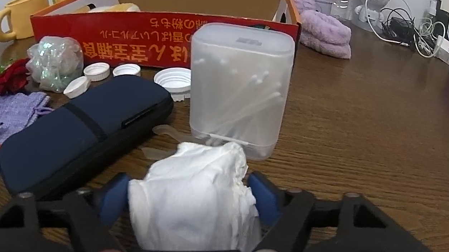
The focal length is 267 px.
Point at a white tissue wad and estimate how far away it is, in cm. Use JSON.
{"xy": [196, 201], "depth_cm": 10.3}
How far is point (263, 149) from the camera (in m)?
0.178
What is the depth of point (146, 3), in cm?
47.2
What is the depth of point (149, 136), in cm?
20.4
